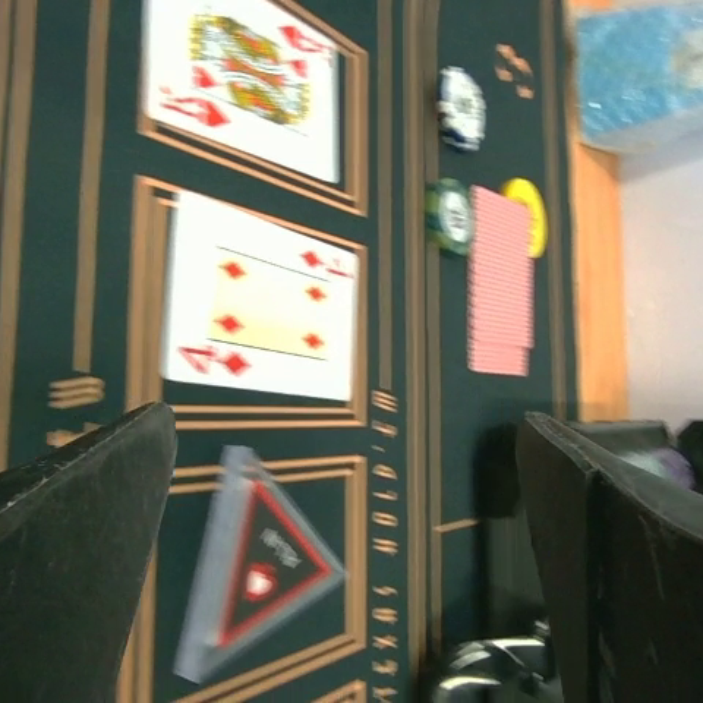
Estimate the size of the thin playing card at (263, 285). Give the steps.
Real span ≈ 6.3 cm
Endpoints: (252, 390), (271, 223)
Span in the image = √((271 − 252)² + (390 − 223)²) = 168 px
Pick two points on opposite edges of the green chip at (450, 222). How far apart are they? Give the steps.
Real span ≈ 3.8 cm
Endpoints: (450, 179), (450, 251)
Span in the image = 251 − 179 = 72 px
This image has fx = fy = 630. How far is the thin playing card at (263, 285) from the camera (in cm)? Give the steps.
Depth = focal length × real span ÷ span in the image = 630 × 6.3 ÷ 168 = 23.6 cm
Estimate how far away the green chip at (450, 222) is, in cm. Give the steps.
Depth = focal length × real span ÷ span in the image = 630 × 3.8 ÷ 72 = 33.2 cm
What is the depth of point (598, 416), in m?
0.486
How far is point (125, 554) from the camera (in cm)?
11.7
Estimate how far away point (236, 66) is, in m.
0.227
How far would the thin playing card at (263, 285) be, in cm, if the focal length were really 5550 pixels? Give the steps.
Depth = focal length × real span ÷ span in the image = 5550 × 6.3 ÷ 168 = 208.1 cm
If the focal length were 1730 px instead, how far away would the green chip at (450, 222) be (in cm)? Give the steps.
Depth = focal length × real span ÷ span in the image = 1730 × 3.8 ÷ 72 = 91.3 cm
